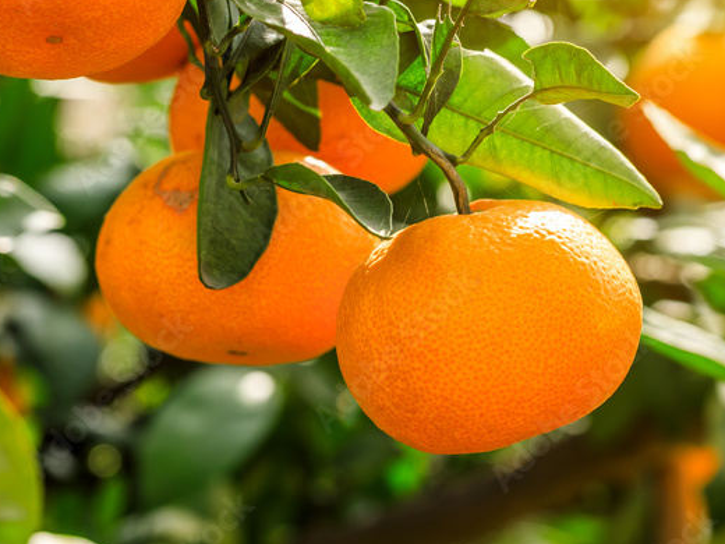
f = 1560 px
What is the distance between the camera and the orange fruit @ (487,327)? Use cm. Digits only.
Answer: 30.9
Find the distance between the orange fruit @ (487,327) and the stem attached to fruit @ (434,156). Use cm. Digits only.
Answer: 3.6
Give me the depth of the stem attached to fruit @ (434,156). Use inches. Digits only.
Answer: 12.4
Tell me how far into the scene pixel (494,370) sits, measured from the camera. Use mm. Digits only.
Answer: 308
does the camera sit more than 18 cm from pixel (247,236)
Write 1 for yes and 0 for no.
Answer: 1
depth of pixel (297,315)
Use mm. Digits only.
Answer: 351
